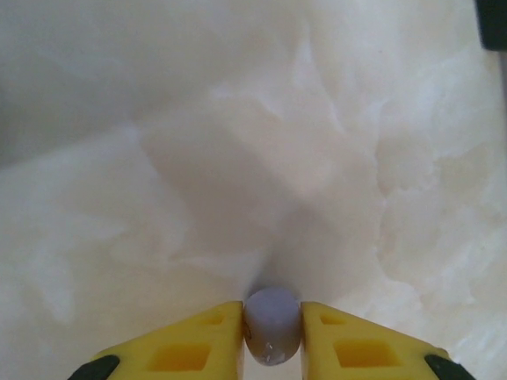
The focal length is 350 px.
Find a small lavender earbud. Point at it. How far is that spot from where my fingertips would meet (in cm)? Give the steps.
Where the fingertips would meet: pixel (272, 319), depth: about 9.3 cm
Small lavender earbud: pixel (271, 325), depth: about 8.4 cm
Forward = object depth - fingertip depth = 8.4 - 9.3 = -0.9 cm
Right of the fingertips: about 0.0 cm
Down from the fingertips: about -0.2 cm
Distance = sqrt(forward^2 + right^2 + down^2) = sqrt((-0.9)^2 + 0.0^2 + (-0.2)^2) = 0.9 cm
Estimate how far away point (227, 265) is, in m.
0.087
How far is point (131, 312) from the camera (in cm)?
8.0
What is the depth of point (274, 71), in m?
0.075
